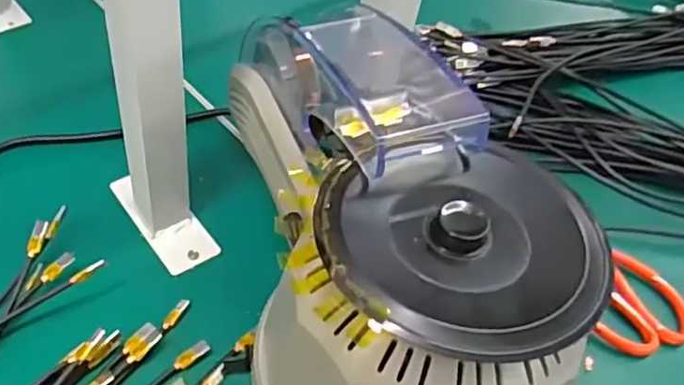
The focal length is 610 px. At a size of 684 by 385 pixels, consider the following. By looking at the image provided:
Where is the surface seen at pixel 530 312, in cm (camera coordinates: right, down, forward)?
(6.9, 4.6, 24.4)

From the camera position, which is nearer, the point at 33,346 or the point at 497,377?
the point at 497,377

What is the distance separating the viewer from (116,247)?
0.40m

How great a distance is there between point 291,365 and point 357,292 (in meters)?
0.10

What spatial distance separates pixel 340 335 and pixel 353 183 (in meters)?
0.07

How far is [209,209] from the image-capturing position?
0.44 m

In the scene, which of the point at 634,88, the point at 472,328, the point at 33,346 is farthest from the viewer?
the point at 634,88

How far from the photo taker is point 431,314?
9.37 inches

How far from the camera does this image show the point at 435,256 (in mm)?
262

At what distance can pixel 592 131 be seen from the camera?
52.1 cm

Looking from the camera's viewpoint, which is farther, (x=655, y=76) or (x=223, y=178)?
(x=655, y=76)

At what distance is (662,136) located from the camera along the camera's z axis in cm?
54.4

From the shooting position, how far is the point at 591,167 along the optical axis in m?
0.50

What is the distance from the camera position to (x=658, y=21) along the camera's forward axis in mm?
646

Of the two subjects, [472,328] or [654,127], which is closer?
[472,328]

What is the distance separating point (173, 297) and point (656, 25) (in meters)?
0.52

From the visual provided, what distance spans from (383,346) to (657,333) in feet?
0.81

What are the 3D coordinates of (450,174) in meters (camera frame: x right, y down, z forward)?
(0.047, -0.008, 0.295)

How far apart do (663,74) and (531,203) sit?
1.516 feet

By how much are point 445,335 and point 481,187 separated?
8.0cm

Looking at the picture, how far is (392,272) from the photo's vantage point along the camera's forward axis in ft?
0.82

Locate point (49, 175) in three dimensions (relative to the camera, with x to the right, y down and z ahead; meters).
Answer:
(-0.244, -0.015, 0.481)

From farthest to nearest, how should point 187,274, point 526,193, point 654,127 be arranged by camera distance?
point 654,127
point 187,274
point 526,193
